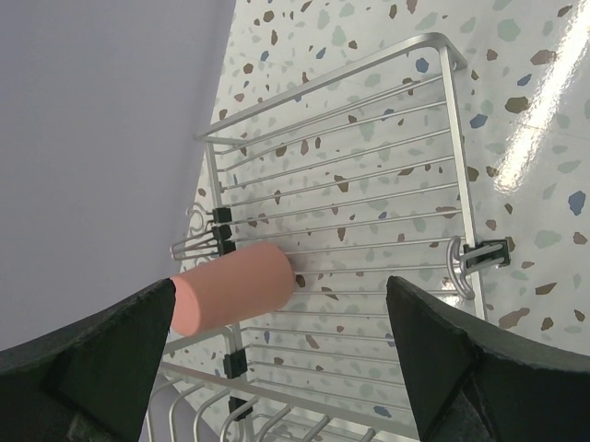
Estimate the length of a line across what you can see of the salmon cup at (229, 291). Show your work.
Actual size ~ 6.8 cm
Endpoints: (219, 258), (238, 320)
Apparent size = sqrt((238 - 219)**2 + (320 - 258)**2) = 65 px
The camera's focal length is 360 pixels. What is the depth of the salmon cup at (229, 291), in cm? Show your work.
Depth = focal length * actual size / apparent size = 360 * 6.8 / 65 = 37.7 cm
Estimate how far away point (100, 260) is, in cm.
54.8
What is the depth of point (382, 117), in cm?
38.8
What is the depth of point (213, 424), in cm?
61.4
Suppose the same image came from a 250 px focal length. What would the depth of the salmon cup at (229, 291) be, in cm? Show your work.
Depth = focal length * actual size / apparent size = 250 * 6.8 / 65 = 26.2 cm
